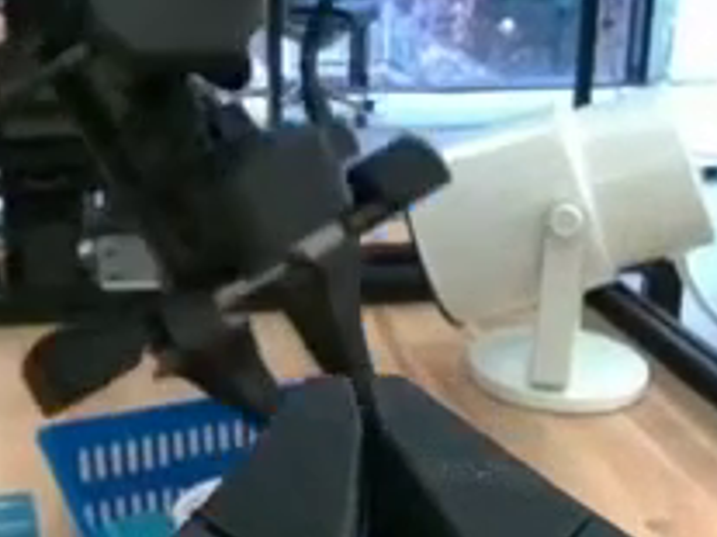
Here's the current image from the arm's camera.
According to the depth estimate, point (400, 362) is 0.68 m from the camera.
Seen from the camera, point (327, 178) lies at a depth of 0.42 m.
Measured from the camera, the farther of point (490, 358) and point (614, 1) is point (614, 1).
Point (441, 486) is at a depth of 0.08 m.
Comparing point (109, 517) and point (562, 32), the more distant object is point (562, 32).
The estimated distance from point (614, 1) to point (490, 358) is 4.15 m.
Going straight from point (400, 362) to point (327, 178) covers 0.28 m.
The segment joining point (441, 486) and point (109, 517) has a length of 0.40 m.
